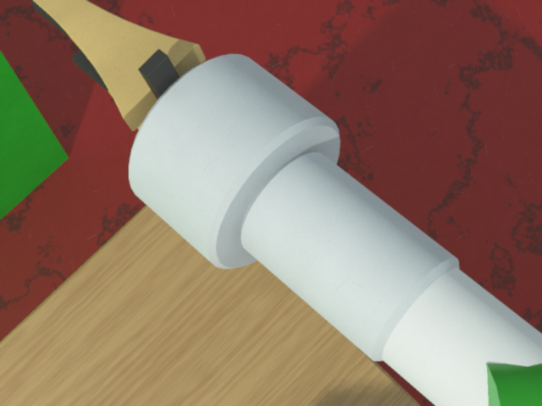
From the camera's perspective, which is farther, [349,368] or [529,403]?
[349,368]

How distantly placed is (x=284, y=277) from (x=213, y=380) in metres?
0.23

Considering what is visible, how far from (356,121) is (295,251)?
106.6 cm

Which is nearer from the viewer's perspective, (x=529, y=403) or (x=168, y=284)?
(x=529, y=403)

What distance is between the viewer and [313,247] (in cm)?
35.6

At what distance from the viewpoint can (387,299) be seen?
34.2 cm

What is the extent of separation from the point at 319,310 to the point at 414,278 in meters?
0.04

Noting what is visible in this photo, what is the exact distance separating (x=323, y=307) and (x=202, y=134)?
8.1 cm

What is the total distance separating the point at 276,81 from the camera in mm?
391

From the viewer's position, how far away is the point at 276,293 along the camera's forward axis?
0.59m

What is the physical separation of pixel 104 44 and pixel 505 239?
1.06 m

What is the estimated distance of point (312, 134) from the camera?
0.38 meters

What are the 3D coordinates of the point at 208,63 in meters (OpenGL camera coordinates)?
(-0.025, 0.056, -0.384)

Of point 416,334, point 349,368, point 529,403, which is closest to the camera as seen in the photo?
point 529,403

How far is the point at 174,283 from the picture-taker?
59.3 cm

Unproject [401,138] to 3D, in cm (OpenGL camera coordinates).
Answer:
(19.3, 9.6, -140.5)

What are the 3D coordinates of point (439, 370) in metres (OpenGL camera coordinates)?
(0.060, -0.059, -0.335)

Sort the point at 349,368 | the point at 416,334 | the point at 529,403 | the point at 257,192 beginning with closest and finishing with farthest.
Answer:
the point at 529,403
the point at 416,334
the point at 257,192
the point at 349,368

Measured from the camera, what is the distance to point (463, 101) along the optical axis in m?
1.42

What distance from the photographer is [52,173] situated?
4.535 ft

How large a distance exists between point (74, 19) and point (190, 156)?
92mm

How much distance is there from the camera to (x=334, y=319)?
36.0 cm
